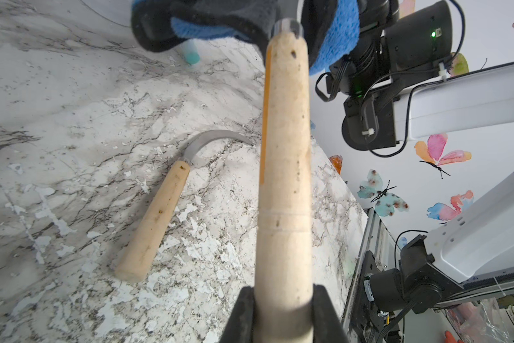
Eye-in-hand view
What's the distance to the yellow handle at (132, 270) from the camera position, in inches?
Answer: 6.7
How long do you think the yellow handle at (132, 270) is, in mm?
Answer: 125
